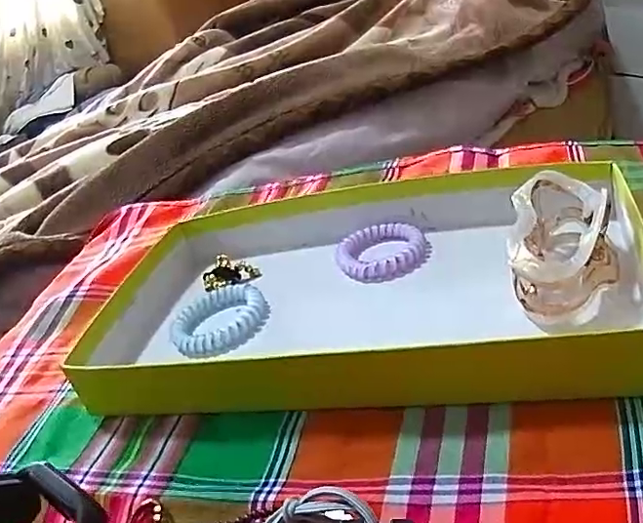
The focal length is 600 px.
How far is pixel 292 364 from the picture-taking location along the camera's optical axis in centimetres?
23.3

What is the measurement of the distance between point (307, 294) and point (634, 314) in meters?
0.169

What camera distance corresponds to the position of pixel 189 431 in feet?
0.858

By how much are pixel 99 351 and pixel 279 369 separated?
12.8 cm

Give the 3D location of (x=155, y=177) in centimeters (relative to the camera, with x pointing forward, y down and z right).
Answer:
(65.7, -9.9, -18.5)

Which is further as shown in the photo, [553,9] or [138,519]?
[553,9]

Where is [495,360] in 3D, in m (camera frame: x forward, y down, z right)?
(0.207, 0.034, 0.062)

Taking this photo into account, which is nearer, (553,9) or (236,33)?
(553,9)

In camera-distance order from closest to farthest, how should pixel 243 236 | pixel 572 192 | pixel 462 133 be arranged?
pixel 572 192 < pixel 243 236 < pixel 462 133

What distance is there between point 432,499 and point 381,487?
20 millimetres

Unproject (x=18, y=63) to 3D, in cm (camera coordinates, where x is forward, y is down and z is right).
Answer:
(228.5, -91.4, -130.4)

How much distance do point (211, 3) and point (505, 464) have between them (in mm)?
2121

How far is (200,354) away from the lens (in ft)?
1.000

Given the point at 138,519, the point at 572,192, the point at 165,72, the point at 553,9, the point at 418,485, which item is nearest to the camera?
the point at 418,485

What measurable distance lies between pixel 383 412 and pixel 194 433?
8.8 cm

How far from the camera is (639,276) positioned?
24.6 centimetres

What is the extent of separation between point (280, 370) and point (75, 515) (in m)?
0.098

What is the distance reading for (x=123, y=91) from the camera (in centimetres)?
142.5

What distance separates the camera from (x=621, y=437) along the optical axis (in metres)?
0.188

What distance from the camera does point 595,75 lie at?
2.891 ft

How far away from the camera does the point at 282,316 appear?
12.38 inches

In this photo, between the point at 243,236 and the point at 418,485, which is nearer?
the point at 418,485

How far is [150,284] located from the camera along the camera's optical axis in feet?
1.190
